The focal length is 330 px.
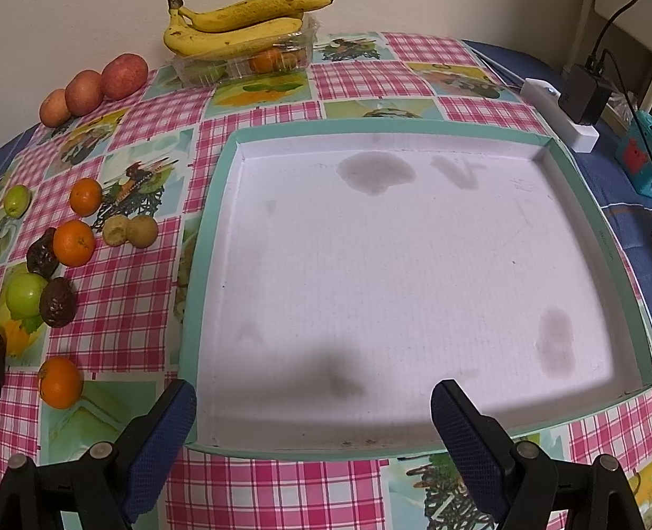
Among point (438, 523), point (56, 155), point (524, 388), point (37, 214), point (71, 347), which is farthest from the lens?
point (56, 155)

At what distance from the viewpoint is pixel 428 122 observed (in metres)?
0.245

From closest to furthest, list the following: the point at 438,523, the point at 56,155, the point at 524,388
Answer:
the point at 438,523, the point at 524,388, the point at 56,155

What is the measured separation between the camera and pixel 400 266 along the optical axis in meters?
0.205

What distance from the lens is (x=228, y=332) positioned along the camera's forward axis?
188mm

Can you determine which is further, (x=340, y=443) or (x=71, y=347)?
(x=71, y=347)

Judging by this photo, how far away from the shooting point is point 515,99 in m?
0.309

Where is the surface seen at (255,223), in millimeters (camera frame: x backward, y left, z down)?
(-229, 50, -30)

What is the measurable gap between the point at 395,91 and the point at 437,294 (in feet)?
0.768

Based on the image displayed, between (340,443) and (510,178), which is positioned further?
(510,178)

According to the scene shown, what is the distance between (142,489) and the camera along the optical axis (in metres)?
0.056

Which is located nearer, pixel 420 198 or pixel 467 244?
pixel 467 244

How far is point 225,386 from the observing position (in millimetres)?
170

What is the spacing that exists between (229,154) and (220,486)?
236 mm

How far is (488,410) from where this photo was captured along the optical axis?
15.6cm

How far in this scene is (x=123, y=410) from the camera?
0.164 m

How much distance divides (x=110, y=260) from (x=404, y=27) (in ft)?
1.779

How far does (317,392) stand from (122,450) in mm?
120

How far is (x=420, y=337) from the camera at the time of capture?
0.593ft

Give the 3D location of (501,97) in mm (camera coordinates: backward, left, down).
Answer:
(-310, -211, -205)

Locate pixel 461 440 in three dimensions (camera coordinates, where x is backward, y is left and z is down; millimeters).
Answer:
(-78, -40, 50)

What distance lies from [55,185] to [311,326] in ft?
1.229

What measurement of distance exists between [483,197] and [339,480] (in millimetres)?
225
